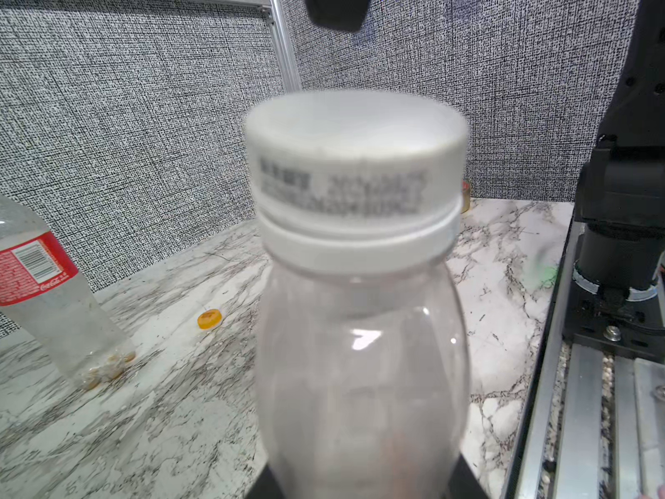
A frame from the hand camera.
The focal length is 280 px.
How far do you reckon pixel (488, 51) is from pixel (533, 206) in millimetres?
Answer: Around 285 mm.
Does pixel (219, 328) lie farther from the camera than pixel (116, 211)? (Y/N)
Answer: N.
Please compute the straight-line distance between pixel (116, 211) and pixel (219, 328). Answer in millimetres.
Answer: Around 421 mm.
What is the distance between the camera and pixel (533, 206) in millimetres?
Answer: Around 476 mm.
